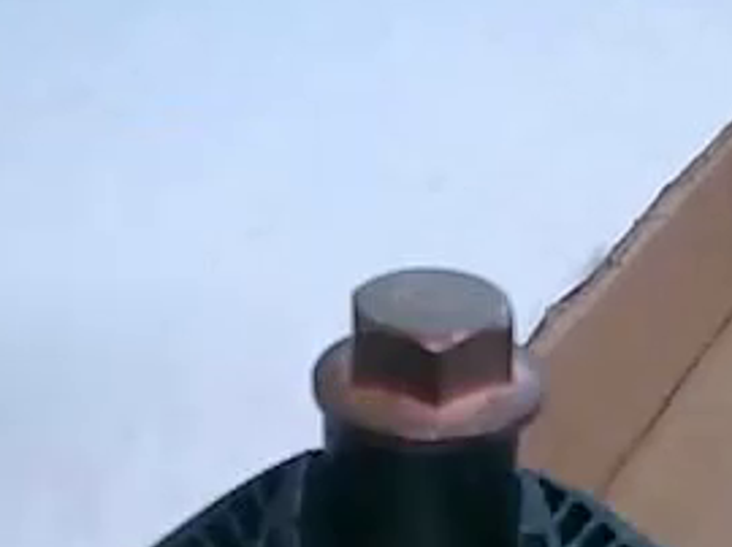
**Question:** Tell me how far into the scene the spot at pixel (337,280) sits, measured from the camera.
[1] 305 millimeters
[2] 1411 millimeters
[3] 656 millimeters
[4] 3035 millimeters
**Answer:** [1]

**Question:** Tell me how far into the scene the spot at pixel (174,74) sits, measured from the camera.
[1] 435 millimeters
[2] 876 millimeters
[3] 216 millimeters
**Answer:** [1]

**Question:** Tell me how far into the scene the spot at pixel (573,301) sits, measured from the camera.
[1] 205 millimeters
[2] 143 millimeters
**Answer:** [1]

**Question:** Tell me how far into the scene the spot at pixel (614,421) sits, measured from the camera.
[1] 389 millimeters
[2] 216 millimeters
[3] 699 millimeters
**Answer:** [2]

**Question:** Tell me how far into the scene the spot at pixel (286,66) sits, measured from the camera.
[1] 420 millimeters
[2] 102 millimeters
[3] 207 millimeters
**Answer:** [1]

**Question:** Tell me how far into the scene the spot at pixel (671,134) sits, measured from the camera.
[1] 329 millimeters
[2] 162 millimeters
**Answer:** [1]

